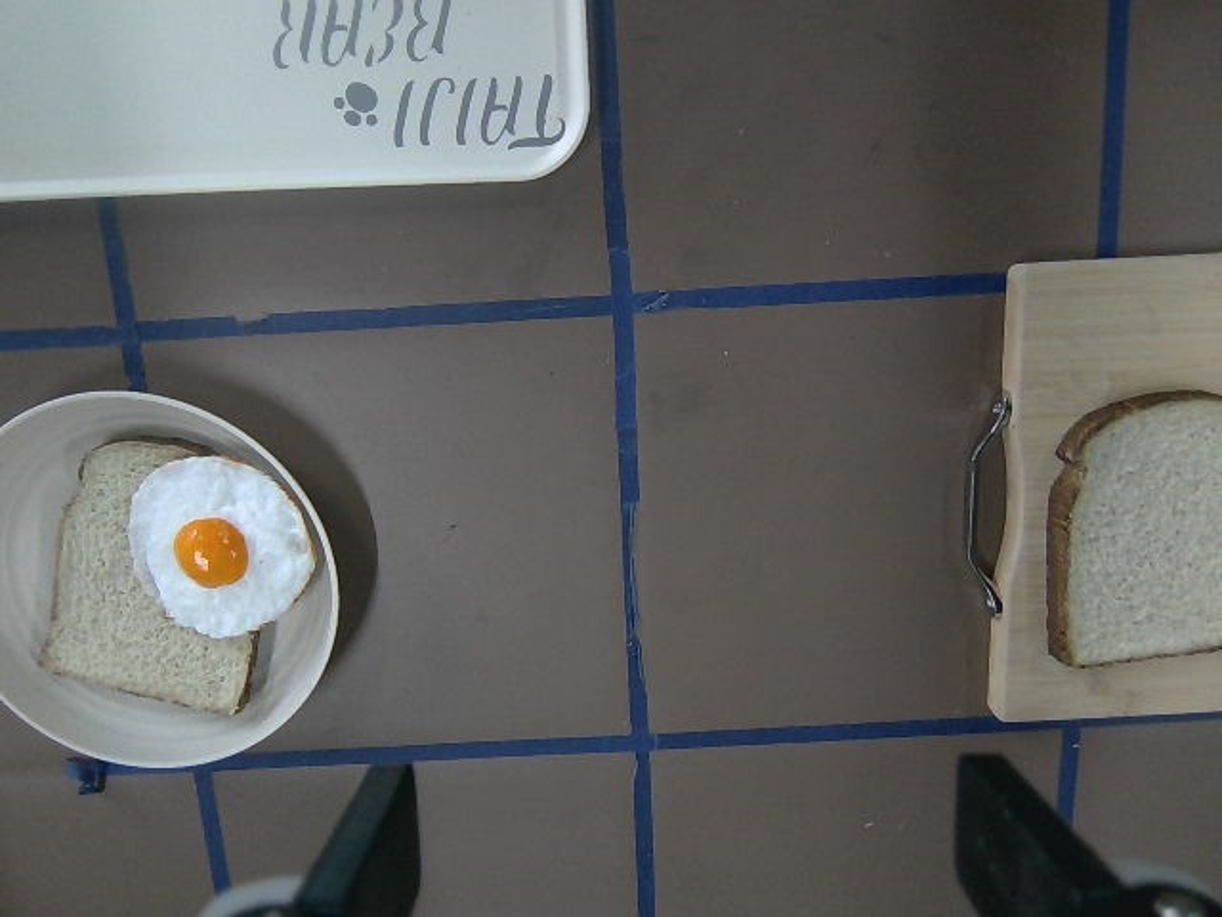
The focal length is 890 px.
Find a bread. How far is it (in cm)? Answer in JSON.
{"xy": [1135, 501], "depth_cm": 43.4}
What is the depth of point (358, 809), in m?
0.128
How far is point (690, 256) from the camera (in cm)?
42.8
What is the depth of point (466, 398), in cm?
44.3
